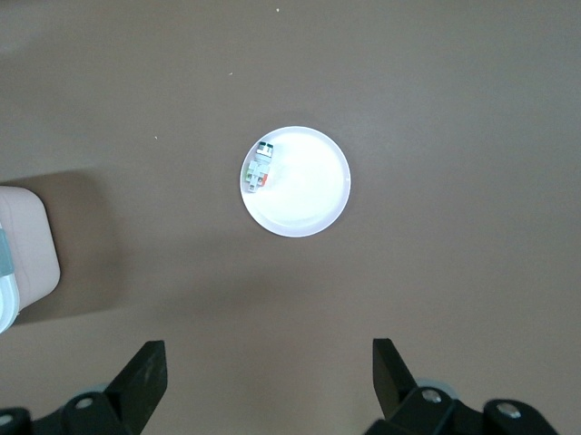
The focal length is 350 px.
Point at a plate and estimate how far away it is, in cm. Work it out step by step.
Pixel: (303, 195)
Edge pixels: (256, 220), (334, 142)
Span in pixels = sqrt((334 - 256)^2 + (220 - 142)^2) = 110 px
True span: about 18.6 cm
Distance from the camera = focal length * true span / span in pixels = 350 * 18.6 / 110 = 59.2 cm
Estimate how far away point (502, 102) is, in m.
0.584
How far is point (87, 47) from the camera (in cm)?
58.7
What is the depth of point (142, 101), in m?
0.595
